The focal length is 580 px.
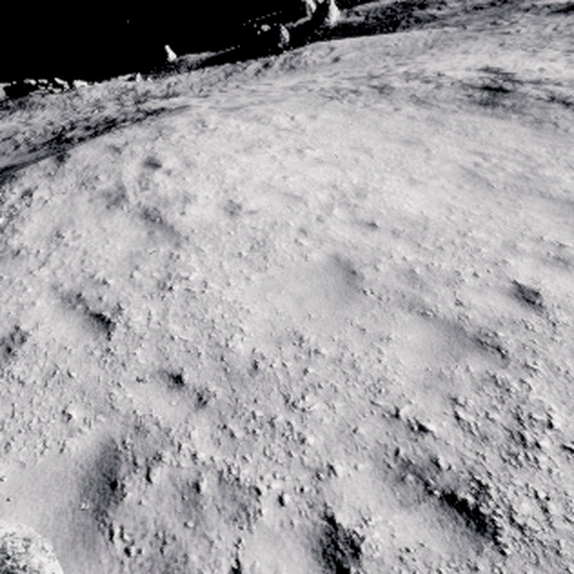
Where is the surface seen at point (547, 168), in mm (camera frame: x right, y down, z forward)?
(4295, -1947, 11042)

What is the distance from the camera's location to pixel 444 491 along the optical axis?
4.74m

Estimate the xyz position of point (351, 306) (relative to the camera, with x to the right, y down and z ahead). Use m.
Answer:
(0.70, 0.24, 6.94)

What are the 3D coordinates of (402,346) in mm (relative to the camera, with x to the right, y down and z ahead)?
(1154, 640, 6314)

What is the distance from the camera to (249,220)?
882cm

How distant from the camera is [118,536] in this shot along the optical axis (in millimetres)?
4255

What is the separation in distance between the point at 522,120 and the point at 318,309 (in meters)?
9.19

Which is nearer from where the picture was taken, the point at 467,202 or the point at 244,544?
the point at 244,544

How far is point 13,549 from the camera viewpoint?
155 inches

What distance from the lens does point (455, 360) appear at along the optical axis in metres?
6.13

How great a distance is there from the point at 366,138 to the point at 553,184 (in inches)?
158

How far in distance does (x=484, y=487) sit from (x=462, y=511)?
1.03ft

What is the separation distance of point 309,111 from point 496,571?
521 inches

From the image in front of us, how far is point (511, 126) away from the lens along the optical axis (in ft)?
44.4

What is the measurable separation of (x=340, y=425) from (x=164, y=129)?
9.73 meters

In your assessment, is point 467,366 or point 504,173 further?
point 504,173

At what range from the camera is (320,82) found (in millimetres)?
24299

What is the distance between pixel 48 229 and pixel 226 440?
5155 millimetres

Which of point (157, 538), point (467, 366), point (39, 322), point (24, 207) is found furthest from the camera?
point (24, 207)

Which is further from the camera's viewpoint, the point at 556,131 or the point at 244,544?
the point at 556,131

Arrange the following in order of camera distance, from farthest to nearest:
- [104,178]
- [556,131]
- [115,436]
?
[556,131]
[104,178]
[115,436]

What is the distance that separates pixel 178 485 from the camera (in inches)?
185

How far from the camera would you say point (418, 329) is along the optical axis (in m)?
6.57
